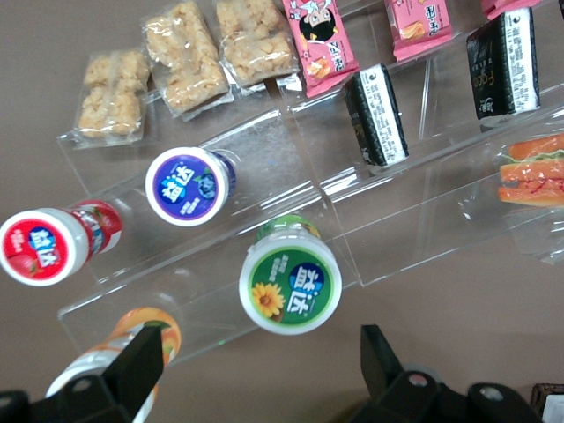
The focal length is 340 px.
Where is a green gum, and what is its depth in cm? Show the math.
Location: (291, 286)
Opposite edges: (250, 319), (325, 244)
Size in the image = sqrt((325 - 250)^2 + (319 - 244)^2) = 106 px
Real size ≈ 5.7 cm
Depth = focal length * real size / size in the image = 340 * 5.7 / 106 = 18.3 cm
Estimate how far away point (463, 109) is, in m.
0.390
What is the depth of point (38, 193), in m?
0.401
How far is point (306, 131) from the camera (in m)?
0.392
